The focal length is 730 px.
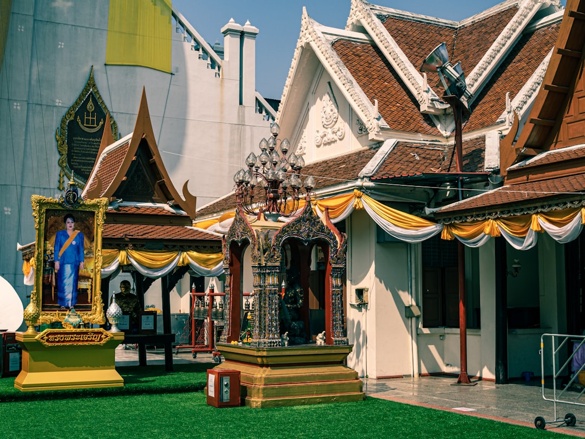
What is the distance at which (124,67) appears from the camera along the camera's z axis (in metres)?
27.5

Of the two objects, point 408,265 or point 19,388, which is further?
point 408,265

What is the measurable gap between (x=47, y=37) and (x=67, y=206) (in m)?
15.4

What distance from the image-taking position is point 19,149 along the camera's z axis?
2541 cm

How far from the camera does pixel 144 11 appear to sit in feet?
92.2

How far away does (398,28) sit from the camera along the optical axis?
18.8 meters

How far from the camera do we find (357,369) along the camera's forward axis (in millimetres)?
15352

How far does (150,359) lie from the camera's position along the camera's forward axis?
18.9m

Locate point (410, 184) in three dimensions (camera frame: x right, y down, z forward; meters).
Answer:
(2.38, -0.72, 14.80)

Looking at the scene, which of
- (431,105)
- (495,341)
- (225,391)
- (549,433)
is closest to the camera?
(549,433)

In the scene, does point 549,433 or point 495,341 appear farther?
point 495,341

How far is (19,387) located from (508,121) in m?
10.3

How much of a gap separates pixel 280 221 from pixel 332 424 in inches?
155

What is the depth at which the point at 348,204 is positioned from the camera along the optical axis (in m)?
14.3

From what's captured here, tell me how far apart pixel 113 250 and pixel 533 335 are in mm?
8379

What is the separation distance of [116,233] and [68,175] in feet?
39.2

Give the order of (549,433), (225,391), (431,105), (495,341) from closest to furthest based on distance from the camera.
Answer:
(549,433), (225,391), (495,341), (431,105)

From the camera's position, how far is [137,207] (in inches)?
616

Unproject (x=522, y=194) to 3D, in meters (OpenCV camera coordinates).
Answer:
(3.74, -0.41, 11.91)

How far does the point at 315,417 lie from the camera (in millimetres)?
9992

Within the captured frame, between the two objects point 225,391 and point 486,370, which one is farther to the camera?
point 486,370

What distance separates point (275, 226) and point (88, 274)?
3692 millimetres

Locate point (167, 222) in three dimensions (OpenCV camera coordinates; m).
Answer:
(-2.70, 0.06, 15.81)
